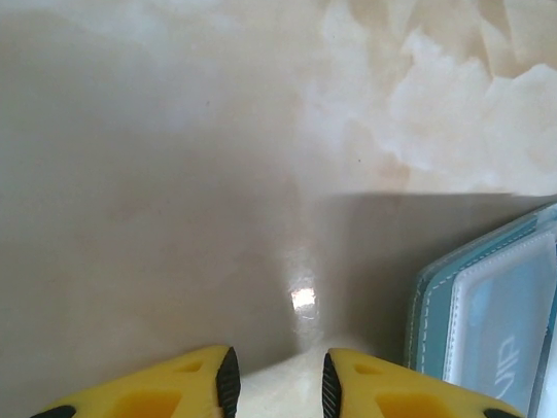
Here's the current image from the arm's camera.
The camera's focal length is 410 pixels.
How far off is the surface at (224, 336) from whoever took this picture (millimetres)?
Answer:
Seen from the camera, the surface at (224, 336) lies at a depth of 90 mm.
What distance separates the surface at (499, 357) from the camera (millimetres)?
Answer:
Relative to the camera, the surface at (499, 357) sits at a depth of 106 mm.
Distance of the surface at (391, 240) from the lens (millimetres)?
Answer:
Measured from the camera, the surface at (391, 240) is 104 mm away.
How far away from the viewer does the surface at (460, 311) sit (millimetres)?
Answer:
The z-distance from the camera to the surface at (460, 311) is 91 mm.
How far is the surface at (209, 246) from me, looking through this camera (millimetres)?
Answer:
From where the picture was taken, the surface at (209, 246) is about 84 mm away.
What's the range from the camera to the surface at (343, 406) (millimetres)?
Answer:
Seen from the camera, the surface at (343, 406) lies at a depth of 72 mm.
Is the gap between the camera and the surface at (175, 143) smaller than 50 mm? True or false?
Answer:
False.
